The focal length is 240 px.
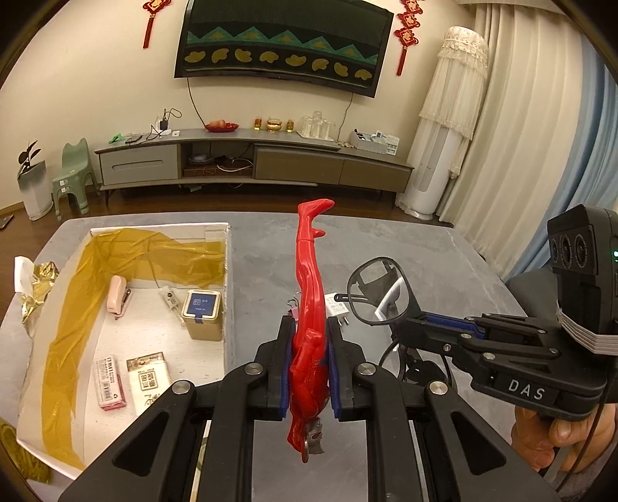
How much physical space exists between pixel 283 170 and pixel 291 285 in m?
1.215

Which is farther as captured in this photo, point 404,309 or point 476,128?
point 476,128

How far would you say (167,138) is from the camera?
3.704 ft

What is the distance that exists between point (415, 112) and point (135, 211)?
7.713ft

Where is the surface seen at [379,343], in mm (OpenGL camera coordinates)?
(108, -124, -337)

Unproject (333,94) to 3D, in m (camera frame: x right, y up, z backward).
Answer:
(0.185, 1.254, -1.454)

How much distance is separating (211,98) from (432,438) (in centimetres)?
184.3

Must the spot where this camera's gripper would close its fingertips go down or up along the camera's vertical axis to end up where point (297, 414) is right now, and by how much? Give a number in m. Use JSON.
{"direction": "down", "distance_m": 0.033}

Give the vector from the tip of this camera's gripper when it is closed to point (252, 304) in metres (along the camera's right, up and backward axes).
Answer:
(-0.087, -0.031, -0.222)

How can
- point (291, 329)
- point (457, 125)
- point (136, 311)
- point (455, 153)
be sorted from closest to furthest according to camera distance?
point (291, 329) < point (136, 311) < point (457, 125) < point (455, 153)

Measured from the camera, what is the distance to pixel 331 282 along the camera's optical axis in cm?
42.2

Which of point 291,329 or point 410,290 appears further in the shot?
point 410,290

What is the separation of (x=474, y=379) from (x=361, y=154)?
1.704m

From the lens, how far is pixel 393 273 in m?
0.188

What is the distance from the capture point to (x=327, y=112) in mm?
1550

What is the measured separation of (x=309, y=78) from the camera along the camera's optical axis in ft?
4.136

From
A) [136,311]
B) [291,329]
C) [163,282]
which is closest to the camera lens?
[291,329]

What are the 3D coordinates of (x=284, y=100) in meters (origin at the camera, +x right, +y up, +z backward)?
(-0.178, 1.154, -1.418)

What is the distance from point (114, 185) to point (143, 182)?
0.247m

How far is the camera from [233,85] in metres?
1.247

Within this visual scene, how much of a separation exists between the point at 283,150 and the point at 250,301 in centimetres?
123.7

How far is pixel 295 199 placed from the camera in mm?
1657

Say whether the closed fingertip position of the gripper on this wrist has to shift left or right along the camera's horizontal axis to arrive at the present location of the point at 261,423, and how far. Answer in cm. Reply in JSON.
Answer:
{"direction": "left", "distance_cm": 5.4}

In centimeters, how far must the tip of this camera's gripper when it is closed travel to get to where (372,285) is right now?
8.7

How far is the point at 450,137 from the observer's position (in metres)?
1.391

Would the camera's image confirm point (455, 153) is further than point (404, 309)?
Yes

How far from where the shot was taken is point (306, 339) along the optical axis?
101 mm
